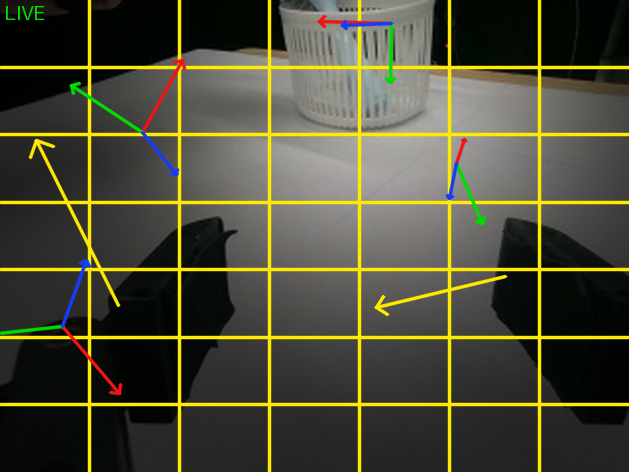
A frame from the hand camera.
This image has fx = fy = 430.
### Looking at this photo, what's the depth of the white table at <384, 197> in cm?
The white table at <384, 197> sits about 27.5 cm away.

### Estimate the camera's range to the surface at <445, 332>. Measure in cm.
Depth: 18.3 cm.

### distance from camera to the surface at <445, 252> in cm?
Roughly 22.5 cm from the viewpoint.

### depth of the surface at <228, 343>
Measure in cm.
The surface at <228, 343> sits about 19.3 cm away.

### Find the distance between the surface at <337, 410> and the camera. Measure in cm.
It's roughly 16.1 cm from the lens.

